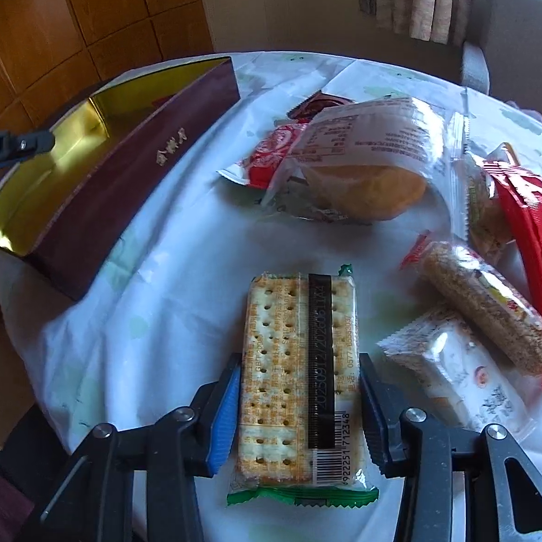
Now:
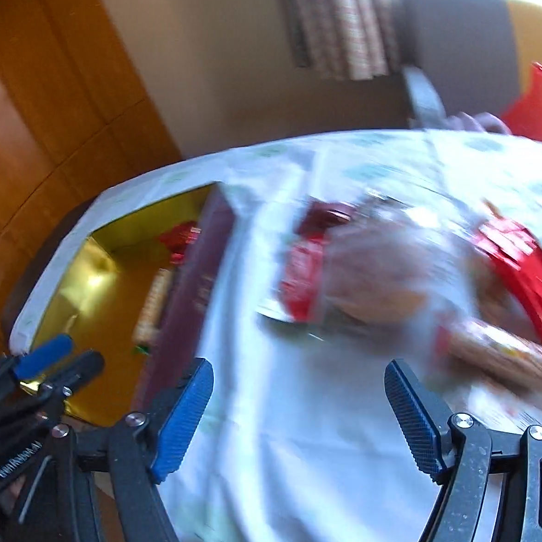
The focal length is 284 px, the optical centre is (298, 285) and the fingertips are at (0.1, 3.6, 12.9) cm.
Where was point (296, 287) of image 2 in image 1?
[266, 155]
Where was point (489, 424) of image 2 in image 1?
[450, 378]
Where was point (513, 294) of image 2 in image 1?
[514, 239]
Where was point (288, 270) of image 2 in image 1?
[265, 141]
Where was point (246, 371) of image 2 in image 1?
[178, 225]
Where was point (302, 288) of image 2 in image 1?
[271, 157]
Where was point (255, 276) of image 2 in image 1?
[231, 144]
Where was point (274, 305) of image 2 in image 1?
[237, 169]
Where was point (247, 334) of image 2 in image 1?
[195, 190]
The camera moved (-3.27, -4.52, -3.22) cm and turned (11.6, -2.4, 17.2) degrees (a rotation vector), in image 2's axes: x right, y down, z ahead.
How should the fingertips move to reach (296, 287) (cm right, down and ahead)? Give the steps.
In image 1: (266, 155)
Lens distortion: too large to triangulate
Depth ≈ 23.5 cm
Right of the camera = (x − centre x) × depth ÷ focal length = (296 − 298) × 23.5 ÷ 284 = -0.2 cm
Down from the camera = (y − centre y) × depth ÷ focal length = (287 − 285) × 23.5 ÷ 284 = 0.2 cm
From the fingertips = (right, down, depth) − fingertips = (-0.2, 0.2, 23.5) − (0.1, 3.6, 12.9) = (-0.3, -3.4, 10.6) cm
Between the fingers? no
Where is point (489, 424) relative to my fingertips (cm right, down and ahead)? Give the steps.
In image 1: (450, 378)
Lens distortion: too large to triangulate
Depth ≈ 12.4 cm
Right of the camera ≈ 11.2 cm
Down from the camera ≈ 8.2 cm
From the fingertips = (right, down, depth) − fingertips = (11.2, 8.2, 12.4) − (0.1, 3.6, 12.9) = (11.1, 4.6, -0.5) cm
Between the fingers? no
